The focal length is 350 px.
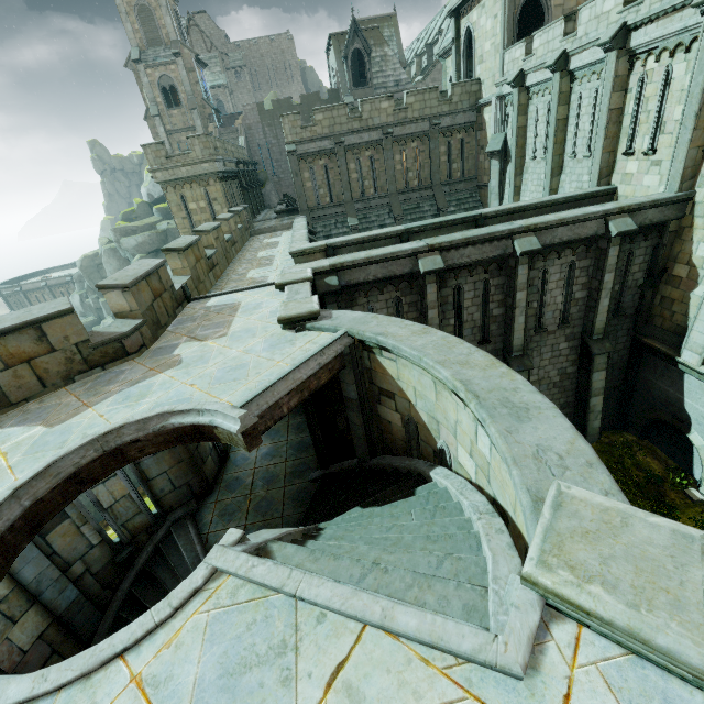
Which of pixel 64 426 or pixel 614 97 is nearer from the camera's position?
pixel 64 426

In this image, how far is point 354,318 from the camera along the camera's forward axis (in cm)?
727

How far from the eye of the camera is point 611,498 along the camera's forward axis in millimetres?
2727

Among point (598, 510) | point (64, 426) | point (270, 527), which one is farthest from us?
point (270, 527)

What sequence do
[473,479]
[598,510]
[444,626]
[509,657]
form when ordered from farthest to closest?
1. [473,479]
2. [598,510]
3. [444,626]
4. [509,657]

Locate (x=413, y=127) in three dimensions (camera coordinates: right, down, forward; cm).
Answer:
(405, -1491, 2333)

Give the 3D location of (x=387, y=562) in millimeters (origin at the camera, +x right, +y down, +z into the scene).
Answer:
(348, 2049, 3424)

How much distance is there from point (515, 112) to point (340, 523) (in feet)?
75.2

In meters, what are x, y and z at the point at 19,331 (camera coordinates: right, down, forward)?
(-6.00, -0.37, 6.35)

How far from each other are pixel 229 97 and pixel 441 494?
77.0m

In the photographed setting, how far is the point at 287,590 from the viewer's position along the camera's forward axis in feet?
9.20

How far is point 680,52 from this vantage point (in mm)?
11281

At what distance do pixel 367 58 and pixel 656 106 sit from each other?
32555 mm

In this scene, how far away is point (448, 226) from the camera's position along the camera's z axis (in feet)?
47.1

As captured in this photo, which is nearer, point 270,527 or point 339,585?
point 339,585

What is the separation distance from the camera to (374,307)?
12.4 metres

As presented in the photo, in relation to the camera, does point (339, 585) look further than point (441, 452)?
No

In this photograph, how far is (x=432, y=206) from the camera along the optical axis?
2542 centimetres

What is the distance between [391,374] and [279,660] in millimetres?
4786

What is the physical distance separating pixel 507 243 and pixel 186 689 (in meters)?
12.7

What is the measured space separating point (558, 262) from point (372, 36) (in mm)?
38580

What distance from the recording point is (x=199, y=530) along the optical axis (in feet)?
29.0

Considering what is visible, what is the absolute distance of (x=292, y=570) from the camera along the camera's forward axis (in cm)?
293
